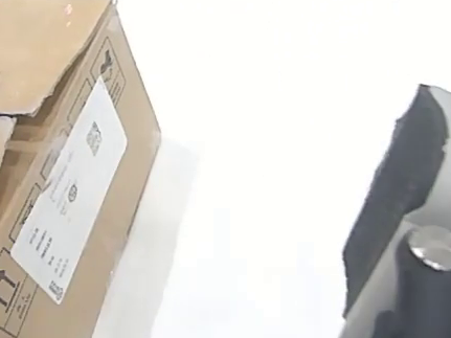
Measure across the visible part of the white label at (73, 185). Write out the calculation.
Actual size ≈ 12.7 cm
Edges: (34, 281), (110, 97)
Size in the image = √((110 − 34)² + (281 − 97)²) = 199 px
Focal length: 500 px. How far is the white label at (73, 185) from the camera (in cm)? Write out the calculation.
Depth = focal length × actual size ÷ size in the image = 500 × 12.7 ÷ 199 = 31.9 cm
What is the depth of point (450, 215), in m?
0.08
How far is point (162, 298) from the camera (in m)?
0.38
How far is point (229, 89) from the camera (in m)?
0.49
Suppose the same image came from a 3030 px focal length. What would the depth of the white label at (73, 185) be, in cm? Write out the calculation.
Depth = focal length × actual size ÷ size in the image = 3030 × 12.7 ÷ 199 = 193.4 cm
